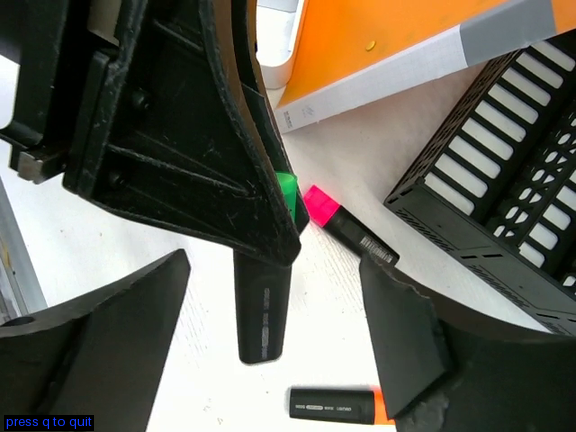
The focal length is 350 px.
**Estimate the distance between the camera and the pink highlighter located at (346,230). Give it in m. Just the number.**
0.32

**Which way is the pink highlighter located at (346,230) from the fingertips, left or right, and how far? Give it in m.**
0.06 to the right

